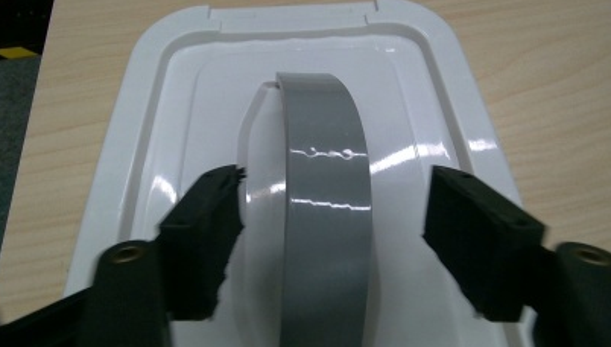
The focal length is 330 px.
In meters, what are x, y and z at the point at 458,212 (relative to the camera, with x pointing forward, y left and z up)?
(0.084, -0.039, -0.010)

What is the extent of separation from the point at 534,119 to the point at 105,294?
0.187 m

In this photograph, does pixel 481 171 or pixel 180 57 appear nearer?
pixel 481 171

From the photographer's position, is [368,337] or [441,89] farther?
[441,89]

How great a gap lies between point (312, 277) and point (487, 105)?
133 mm

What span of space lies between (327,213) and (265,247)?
0.052m

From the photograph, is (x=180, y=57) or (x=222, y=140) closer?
(x=222, y=140)

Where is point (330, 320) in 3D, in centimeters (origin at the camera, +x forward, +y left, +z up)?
(9.3, -0.7, -4.2)

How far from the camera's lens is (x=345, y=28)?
0.180 m

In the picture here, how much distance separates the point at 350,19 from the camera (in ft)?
0.604

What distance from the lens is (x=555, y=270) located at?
0.204ft

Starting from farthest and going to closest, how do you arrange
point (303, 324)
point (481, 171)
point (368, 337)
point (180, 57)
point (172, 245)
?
1. point (180, 57)
2. point (481, 171)
3. point (368, 337)
4. point (303, 324)
5. point (172, 245)

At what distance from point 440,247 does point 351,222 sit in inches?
1.00

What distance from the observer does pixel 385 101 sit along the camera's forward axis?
0.162m

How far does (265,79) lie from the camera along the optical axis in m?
0.171

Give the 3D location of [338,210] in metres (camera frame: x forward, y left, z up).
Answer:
(0.094, -0.009, -0.011)

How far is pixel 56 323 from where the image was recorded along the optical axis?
0.062 m

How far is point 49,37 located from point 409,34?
0.687 ft

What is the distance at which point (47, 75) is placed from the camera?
7.10 inches

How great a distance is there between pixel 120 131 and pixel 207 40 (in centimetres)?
6.9

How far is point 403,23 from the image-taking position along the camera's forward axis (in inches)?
7.10

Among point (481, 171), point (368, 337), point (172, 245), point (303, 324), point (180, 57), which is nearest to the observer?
point (172, 245)

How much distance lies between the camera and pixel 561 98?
16.7 cm
